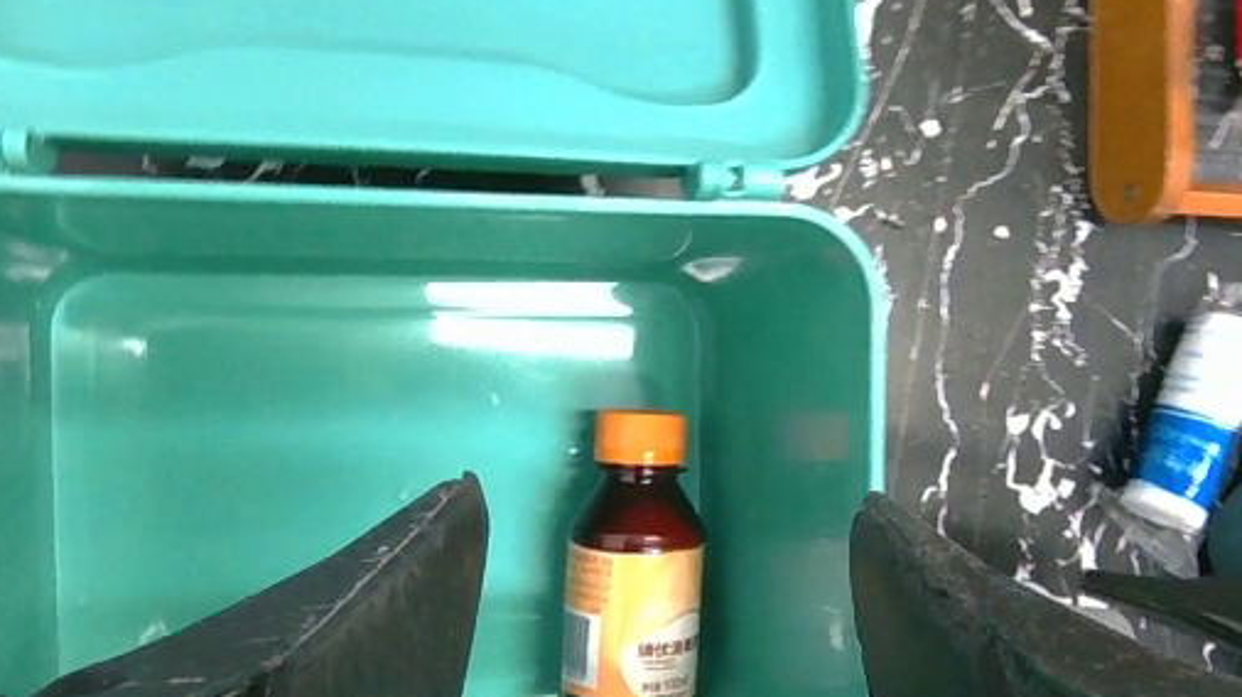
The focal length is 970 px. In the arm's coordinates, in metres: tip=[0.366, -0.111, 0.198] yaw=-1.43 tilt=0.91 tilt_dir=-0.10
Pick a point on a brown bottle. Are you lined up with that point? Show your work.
Brown bottle: pixel (634, 558)
Spot straight below the gripper: (519, 445)
Gap right in the picture ≈ 0.029 m
Gap up in the picture ≈ -0.031 m
Picture right, in the arm's axes = (cos(yaw), sin(yaw)) = (cos(-1.43), sin(-1.43)) = (0.140, -0.990)
Picture up, in the arm's axes = (-sin(yaw), cos(yaw)) = (0.990, 0.140)
Move = gap right · picture right + gap up · picture up = 0.029 · (0.140, -0.990) + (-0.031) · (0.990, 0.140) = (-0.027, -0.033) m
New position = tip + move = (0.366, -0.111) + (-0.027, -0.033) = (0.339, -0.144) m
Length of the move = √((-0.027)² + (-0.033)²) = 0.043 m
Lined up (within 0.02 m)? 0.043 ≥ 0.02, so no
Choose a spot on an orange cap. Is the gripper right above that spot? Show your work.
Orange cap: pixel (629, 435)
Spot straight below the gripper: (519, 445)
Gap right in the picture ≈ 0.029 m
Gap up in the picture ≈ 0.005 m
Picture right, in the arm's axes = (cos(yaw), sin(yaw)) = (cos(-1.43), sin(-1.43)) = (0.140, -0.990)
Picture up, in the arm's axes = (-sin(yaw), cos(yaw)) = (0.990, 0.140)
Move = gap right · picture right + gap up · picture up = 0.029 · (0.140, -0.990) + 0.005 · (0.990, 0.140) = (0.009, -0.028) m
New position = tip + move = (0.366, -0.111) + (0.009, -0.028) = (0.375, -0.139) m
Length of the move = √(0.009² + (-0.028)²) = 0.029 m
Lined up (within 0.02 m)? 0.029 ≥ 0.02, so no
